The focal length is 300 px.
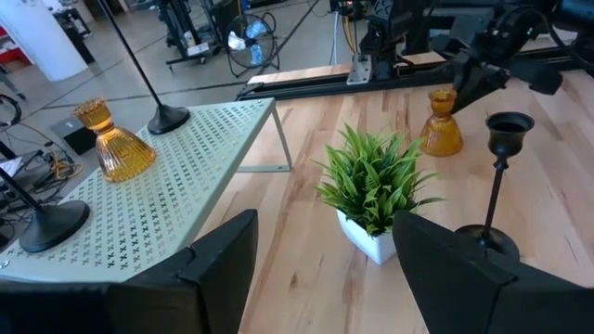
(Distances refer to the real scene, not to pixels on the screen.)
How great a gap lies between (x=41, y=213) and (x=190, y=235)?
0.174 meters

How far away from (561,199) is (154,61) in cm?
533.6

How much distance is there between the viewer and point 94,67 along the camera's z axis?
5.217 m

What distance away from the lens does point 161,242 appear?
0.898 ft

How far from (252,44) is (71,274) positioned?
340.0 cm

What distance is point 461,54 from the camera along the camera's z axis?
45.0 centimetres

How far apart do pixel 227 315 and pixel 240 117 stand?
1.238ft

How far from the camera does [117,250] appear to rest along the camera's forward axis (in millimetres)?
278

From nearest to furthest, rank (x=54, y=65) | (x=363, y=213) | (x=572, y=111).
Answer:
(x=363, y=213) < (x=572, y=111) < (x=54, y=65)

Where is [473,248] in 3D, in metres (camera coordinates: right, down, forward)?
(0.044, 0.020, 0.075)

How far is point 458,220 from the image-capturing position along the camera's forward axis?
375 millimetres

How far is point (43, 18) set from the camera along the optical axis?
4569 mm

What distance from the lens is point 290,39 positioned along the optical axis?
4019mm

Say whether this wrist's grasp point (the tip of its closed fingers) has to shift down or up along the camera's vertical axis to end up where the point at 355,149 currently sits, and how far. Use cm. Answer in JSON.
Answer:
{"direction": "up", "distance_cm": 3.8}

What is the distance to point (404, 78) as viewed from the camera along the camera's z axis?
649 millimetres

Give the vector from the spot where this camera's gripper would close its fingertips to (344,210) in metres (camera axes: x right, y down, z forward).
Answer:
(0.040, 0.026, 0.225)

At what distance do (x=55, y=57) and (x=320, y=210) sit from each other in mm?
6185

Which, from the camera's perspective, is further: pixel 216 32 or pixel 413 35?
pixel 216 32

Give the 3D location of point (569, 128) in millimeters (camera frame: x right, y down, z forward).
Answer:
(407, -63, 449)

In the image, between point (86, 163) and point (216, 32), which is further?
point (216, 32)

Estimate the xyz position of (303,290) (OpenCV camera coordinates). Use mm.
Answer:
(4, 142, 353)

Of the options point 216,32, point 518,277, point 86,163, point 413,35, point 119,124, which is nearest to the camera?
point 518,277

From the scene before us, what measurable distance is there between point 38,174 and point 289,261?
3.211m

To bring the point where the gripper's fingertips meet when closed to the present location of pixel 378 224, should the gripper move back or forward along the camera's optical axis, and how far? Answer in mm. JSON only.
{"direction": "forward", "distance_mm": 186}

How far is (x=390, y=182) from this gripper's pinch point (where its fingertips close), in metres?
0.195

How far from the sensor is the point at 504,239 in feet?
1.066
